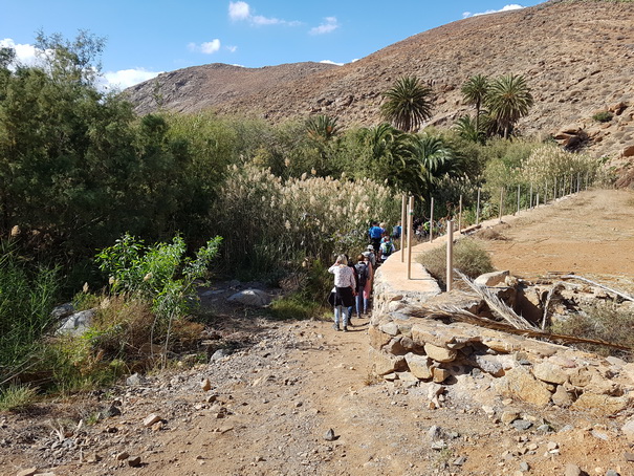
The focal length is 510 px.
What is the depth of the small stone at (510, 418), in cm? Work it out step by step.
Opposite edges: (500, 417), (519, 417)
True span ≈ 14.8 cm
Span in the image = 519 - 500 = 19 px
Distance from the camera = focal length * true span / span in the image = 510 * 14.8 / 19 = 397.3 cm
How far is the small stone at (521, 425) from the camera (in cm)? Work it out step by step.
Opposite edges: (511, 424), (533, 424)
True span ≈ 15.9 cm
Span in the image = 533 - 511 = 22 px
Distance from the camera = focal length * true span / span in the image = 510 * 15.9 / 22 = 368.6 cm
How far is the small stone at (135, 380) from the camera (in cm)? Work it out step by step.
Opposite edges: (125, 384), (144, 377)
True span ≈ 22.5 cm
Span in the image = sqrt((144 - 125)^2 + (384 - 377)^2) = 20 px
Distance from the camera = focal length * true span / span in the image = 510 * 22.5 / 20 = 573.8 cm
